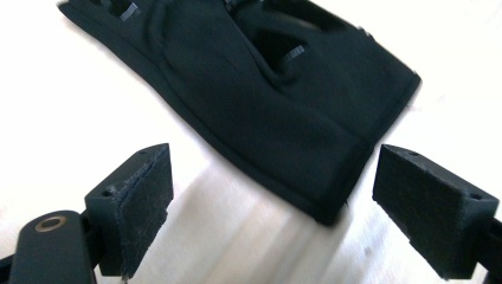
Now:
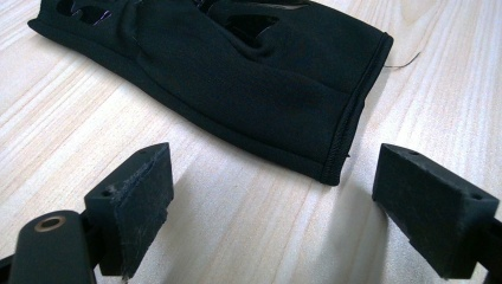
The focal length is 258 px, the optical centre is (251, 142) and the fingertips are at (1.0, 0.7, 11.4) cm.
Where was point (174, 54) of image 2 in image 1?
[197, 70]
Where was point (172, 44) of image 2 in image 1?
[196, 57]
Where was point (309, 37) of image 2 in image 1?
[335, 69]
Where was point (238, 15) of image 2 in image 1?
[267, 32]
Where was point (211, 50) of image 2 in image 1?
[233, 69]
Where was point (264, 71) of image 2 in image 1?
[282, 102]
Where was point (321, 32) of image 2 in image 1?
[349, 65]
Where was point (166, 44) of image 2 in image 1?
[190, 56]
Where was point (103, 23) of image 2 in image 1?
[132, 20]
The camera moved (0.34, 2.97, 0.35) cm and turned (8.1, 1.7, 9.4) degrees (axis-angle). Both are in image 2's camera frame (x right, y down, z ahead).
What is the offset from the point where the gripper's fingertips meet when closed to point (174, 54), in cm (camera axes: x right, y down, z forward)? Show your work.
In image 1: (197, 70)
Lens distortion: small
With the camera's turn undone = (197, 70) rotated by (-8.1, -1.7, -9.4) degrees = (183, 118)
Disparity in y = 118 - 54 = 64 px
Pixels from centre = 118 - 142 = -24 px
Depth = (focal length * move down - pixels from centre * move ahead) / disparity = (258 * 2.97 - (-24) * 0.35) / 64 = (766.26 - (-8.4)) / 64 = 774.66 / 64 = 12.1 cm
Right of the camera = (x - centre x) * depth / focal length = (174 - 251) * 12.1 / 258 = -3.6 cm
Down from the camera = (y - centre y) * depth / focal length = (54 - 142) * 12.1 / 258 = -4.1 cm
Offset = (right, down, depth) - fingertips = (-3.6, -4.1, 12.1) - (1.0, 0.7, 11.4) = (-4.6, -4.8, 0.7) cm
If I closed now, would that point be between the fingertips? no
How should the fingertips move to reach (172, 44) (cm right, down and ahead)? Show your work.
In image 1: (196, 57)
Lens distortion: small
With the camera's turn undone = (196, 57) rotated by (-8.1, -1.7, -9.4) degrees = (180, 106)
Disparity in y = 106 - 44 = 62 px
Pixels from centre = 106 - 142 = -36 px
Depth = (focal length * move down - pixels from centre * move ahead) / disparity = (258 * 2.97 - (-36) * 0.35) / 62 = (766.26 - (-12.6)) / 62 = 778.86 / 62 = 12.6 cm
Right of the camera = (x - centre x) * depth / focal length = (172 - 251) * 12.6 / 258 = -3.9 cm
Down from the camera = (y - centre y) * depth / focal length = (44 - 142) * 12.6 / 258 = -4.8 cm
Offset = (right, down, depth) - fingertips = (-3.9, -4.8, 12.6) - (1.0, 0.7, 11.4) = (-4.9, -5.5, 1.2) cm
If I closed now, would that point be between the fingertips? no
